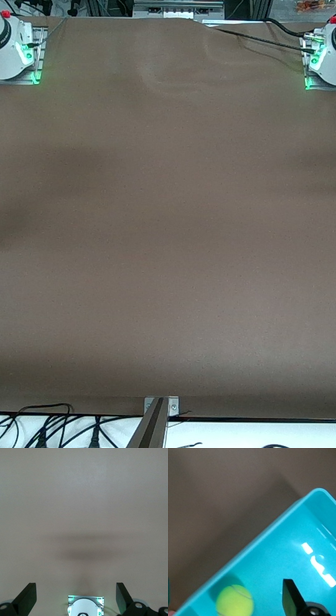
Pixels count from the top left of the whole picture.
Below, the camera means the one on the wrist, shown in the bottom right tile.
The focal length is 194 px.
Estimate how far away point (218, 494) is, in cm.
35.6
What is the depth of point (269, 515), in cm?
35.6
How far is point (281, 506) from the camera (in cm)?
35.6
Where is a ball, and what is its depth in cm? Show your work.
Location: (234, 605)
Edges: (216, 611), (252, 599)
Apparent size = sqrt((252 - 216)^2 + (611 - 599)^2) = 38 px
True size ≈ 6.3 cm
Depth = focal length * true size / apparent size = 194 * 6.3 / 38 = 32.2 cm
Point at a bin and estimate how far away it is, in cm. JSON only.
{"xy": [274, 537], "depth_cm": 35.6}
